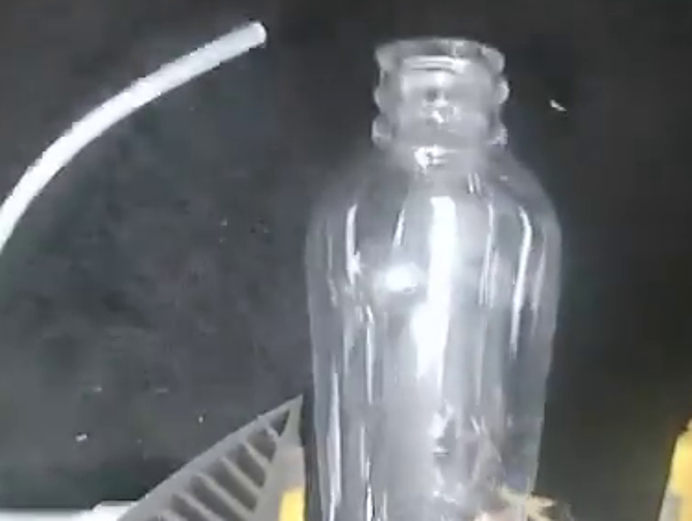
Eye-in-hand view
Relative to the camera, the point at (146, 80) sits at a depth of 16.8 centimeters.
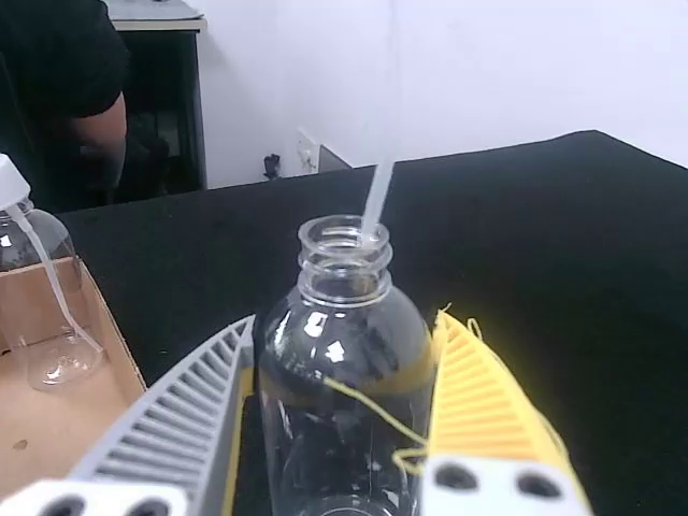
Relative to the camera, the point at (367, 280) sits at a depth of 11.1 centimeters.
